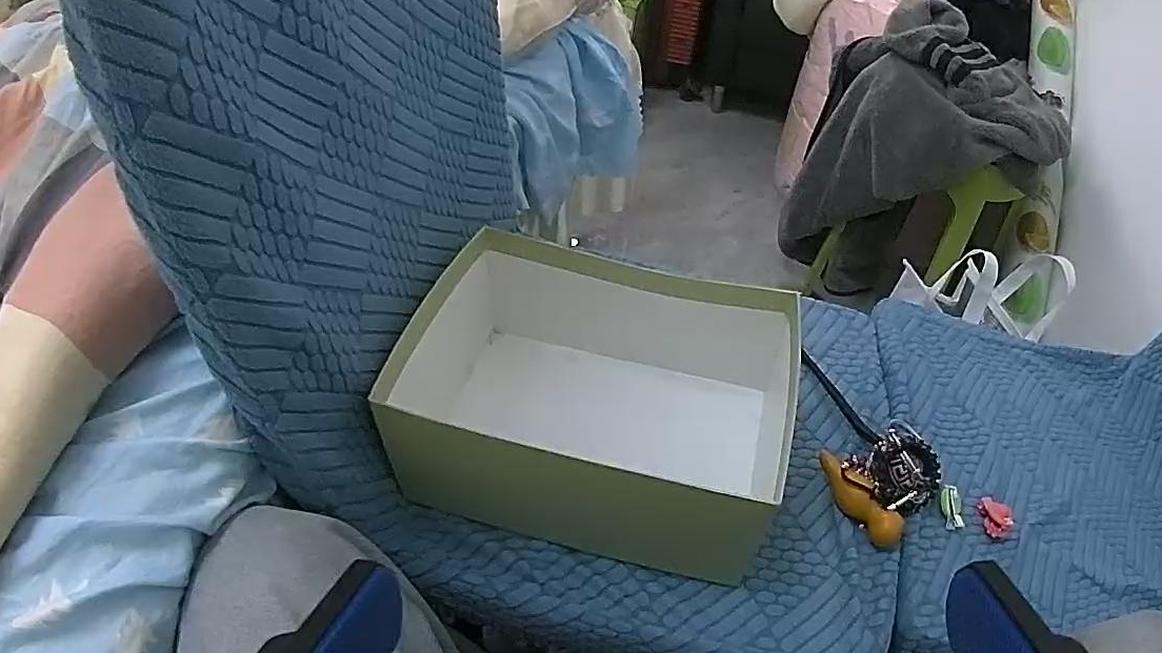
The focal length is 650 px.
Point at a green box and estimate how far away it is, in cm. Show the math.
Position in the image: (577, 400)
Edge pixels: (555, 540), (615, 260)
Size in pixels = sqrt((615 - 555)**2 + (540 - 260)**2) = 286 px
Physical size ~ 19.9 cm
Distance = focal length * physical size / size in pixels = 650 * 19.9 / 286 = 45.2 cm
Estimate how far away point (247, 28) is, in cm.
20.9
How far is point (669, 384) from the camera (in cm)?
52.1
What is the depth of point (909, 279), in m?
0.894
